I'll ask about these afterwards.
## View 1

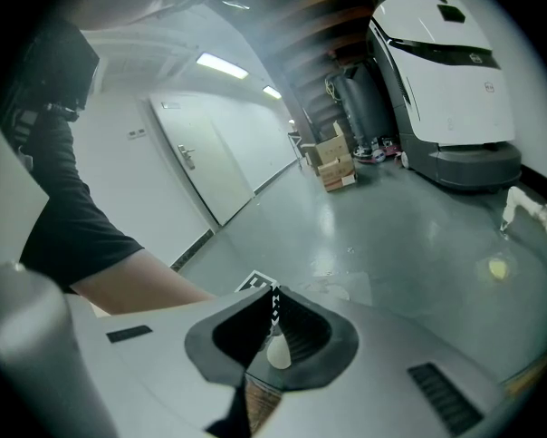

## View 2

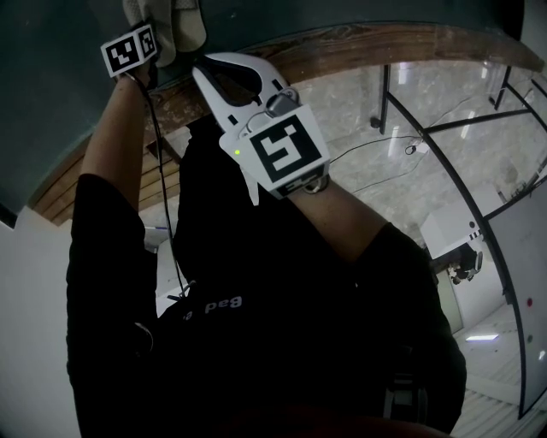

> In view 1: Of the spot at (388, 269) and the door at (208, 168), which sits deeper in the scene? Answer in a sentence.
The door at (208, 168) is further away.
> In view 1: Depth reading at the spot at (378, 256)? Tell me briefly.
Estimated at 0.411 meters.
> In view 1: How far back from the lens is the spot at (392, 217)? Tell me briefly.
Roughly 0.516 meters from the viewpoint.
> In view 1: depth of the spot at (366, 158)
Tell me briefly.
Depth: 1.172 meters.
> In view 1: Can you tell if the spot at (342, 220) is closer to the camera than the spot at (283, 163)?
Yes
